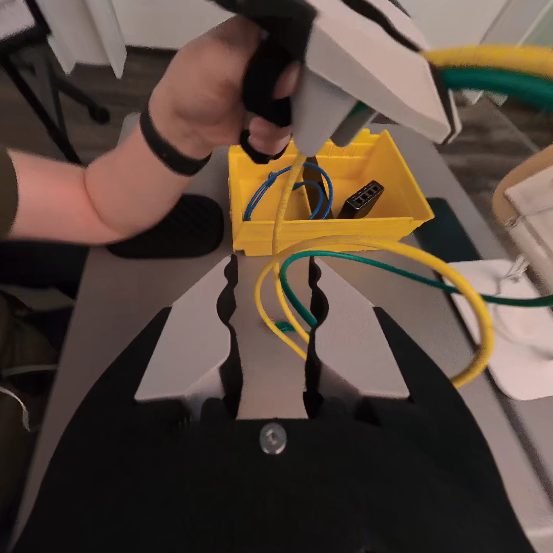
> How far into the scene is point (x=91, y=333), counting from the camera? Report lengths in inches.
12.2 inches
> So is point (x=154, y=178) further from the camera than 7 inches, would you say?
Yes
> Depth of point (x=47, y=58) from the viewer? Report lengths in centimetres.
104.3 centimetres
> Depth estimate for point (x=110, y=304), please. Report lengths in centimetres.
33.1 centimetres
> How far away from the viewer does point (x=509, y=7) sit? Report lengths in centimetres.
206.0 centimetres
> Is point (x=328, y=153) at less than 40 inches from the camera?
Yes
